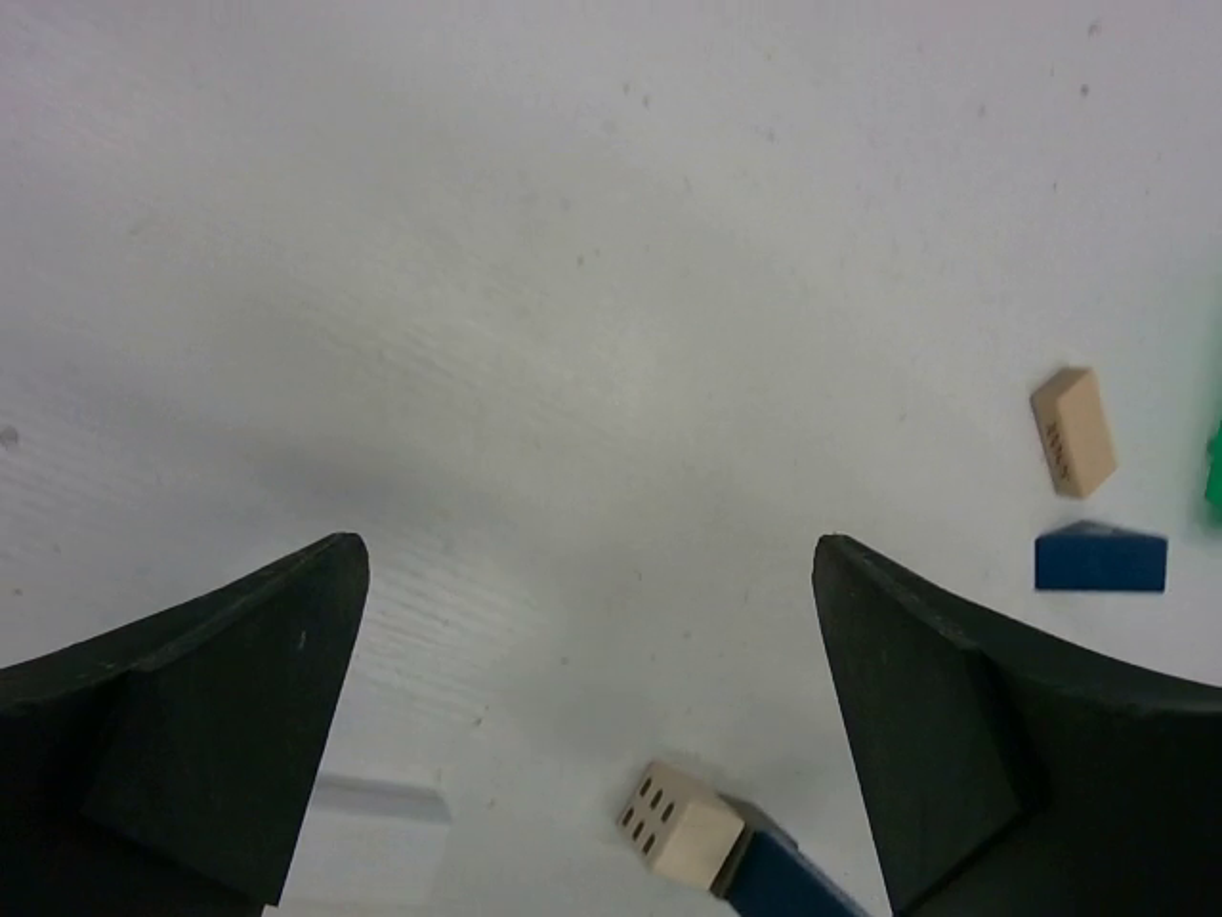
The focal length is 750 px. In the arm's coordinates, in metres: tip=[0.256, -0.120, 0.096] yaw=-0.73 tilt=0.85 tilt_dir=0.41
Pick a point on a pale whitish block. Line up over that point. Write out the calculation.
Pale whitish block: at (371, 845)
Going straight down, the gripper lands at: (457, 515)
Error right in the picture ~ -0.029 m
Error up in the picture ~ -0.109 m
Picture right, in the arm's axes = (cos(yaw), sin(yaw)) = (cos(-0.73), sin(-0.73)) = (0.745, -0.667)
Picture up, in the arm's axes = (-sin(yaw), cos(yaw)) = (0.667, 0.745)
Move = error right * picture right + error up * picture up = -0.029 * (0.745, -0.667) + (-0.109) * (0.667, 0.745) = (-0.094, -0.062) m
New position = tip + move = (0.256, -0.120) + (-0.094, -0.062) = (0.162, -0.182) m
Distance to move = sqrt((-0.094)**2 + (-0.062)**2) = 0.113 m
Lined up to begin with (within 0.02 m)? 0.113 >= 0.02, so no
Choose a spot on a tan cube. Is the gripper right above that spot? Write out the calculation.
Tan cube: at (1066, 405)
Going straight down, the gripper lands at: (457, 515)
Error right in the picture ~ 0.287 m
Error up in the picture ~ 0.036 m
Picture right, in the arm's axes = (cos(yaw), sin(yaw)) = (cos(-0.73), sin(-0.73)) = (0.745, -0.667)
Picture up, in the arm's axes = (-sin(yaw), cos(yaw)) = (0.667, 0.745)
Move = error right * picture right + error up * picture up = 0.287 * (0.745, -0.667) + 0.036 * (0.667, 0.745) = (0.238, -0.165) m
New position = tip + move = (0.256, -0.120) + (0.238, -0.165) = (0.494, -0.285) m
Distance to move = sqrt(0.238**2 + (-0.165)**2) = 0.290 m
Lined up (within 0.02 m)? 0.290 >= 0.02, so no
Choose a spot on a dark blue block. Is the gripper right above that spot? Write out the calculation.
Dark blue block: at (778, 883)
Going straight down, the gripper lands at: (457, 515)
Error right in the picture ~ 0.104 m
Error up in the picture ~ -0.135 m
Picture right, in the arm's axes = (cos(yaw), sin(yaw)) = (cos(-0.73), sin(-0.73)) = (0.745, -0.667)
Picture up, in the arm's axes = (-sin(yaw), cos(yaw)) = (0.667, 0.745)
Move = error right * picture right + error up * picture up = 0.104 * (0.745, -0.667) + (-0.135) * (0.667, 0.745) = (-0.013, -0.170) m
New position = tip + move = (0.256, -0.120) + (-0.013, -0.170) = (0.243, -0.290) m
Distance to move = sqrt((-0.013)**2 + (-0.170)**2) = 0.170 m
Lined up (within 0.02 m)? 0.170 >= 0.02, so no
